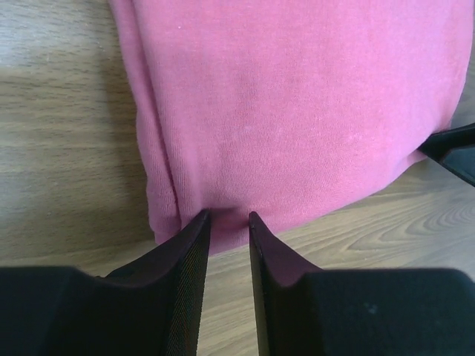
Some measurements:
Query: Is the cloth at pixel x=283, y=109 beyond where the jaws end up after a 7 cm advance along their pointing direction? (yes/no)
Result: No
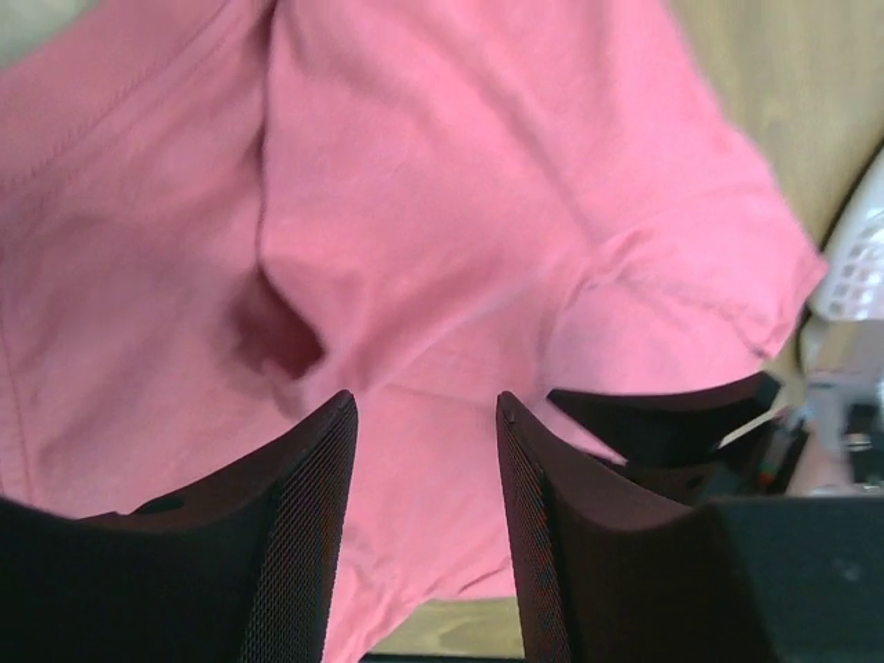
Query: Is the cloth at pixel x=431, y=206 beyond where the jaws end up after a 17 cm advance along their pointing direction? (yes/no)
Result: No
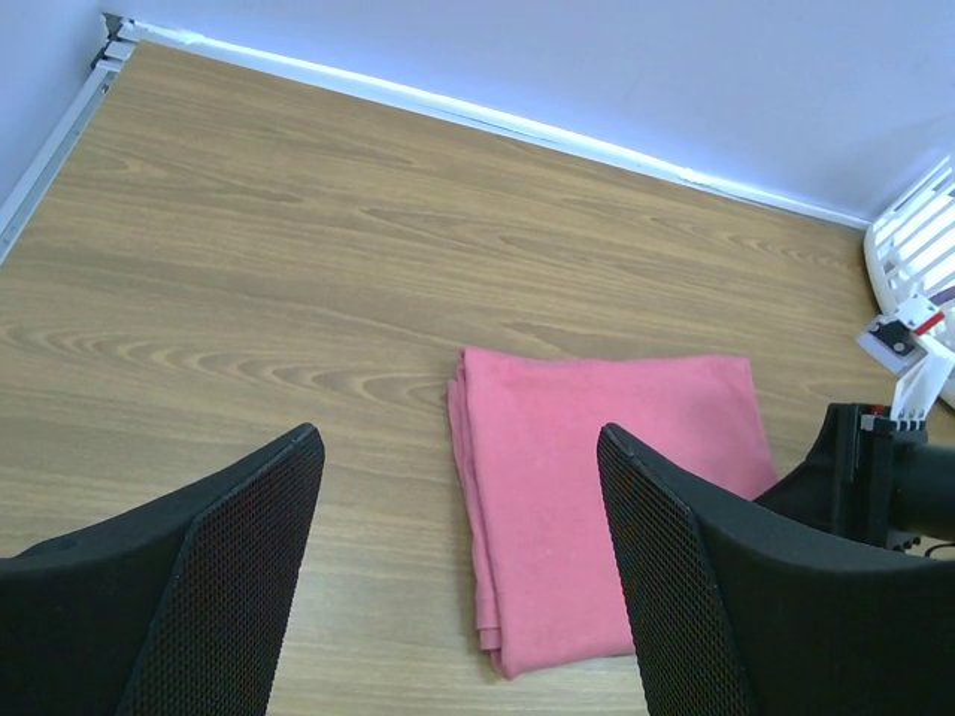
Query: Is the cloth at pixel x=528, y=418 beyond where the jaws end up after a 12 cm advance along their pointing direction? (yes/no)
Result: Yes
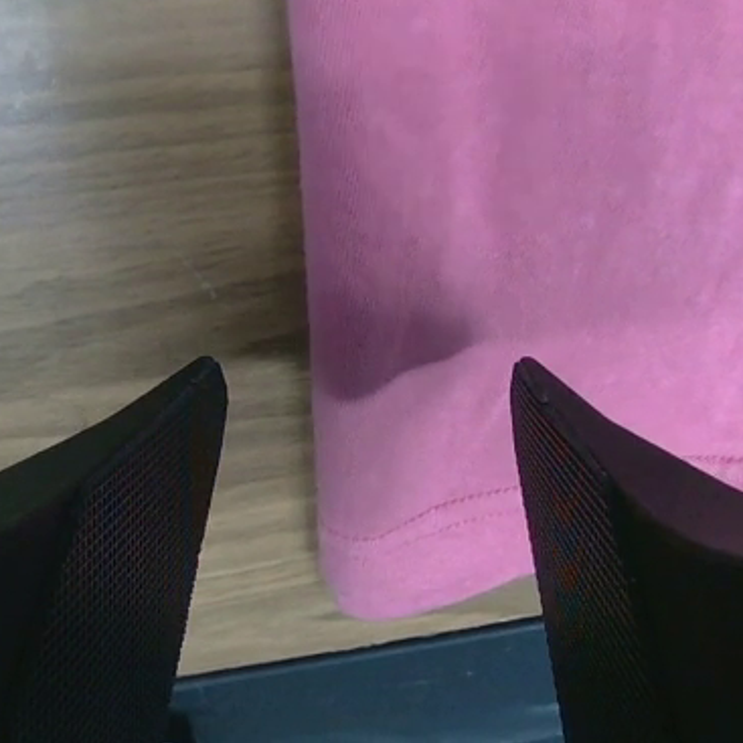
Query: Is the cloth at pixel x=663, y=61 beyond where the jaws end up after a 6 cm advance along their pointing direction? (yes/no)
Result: No
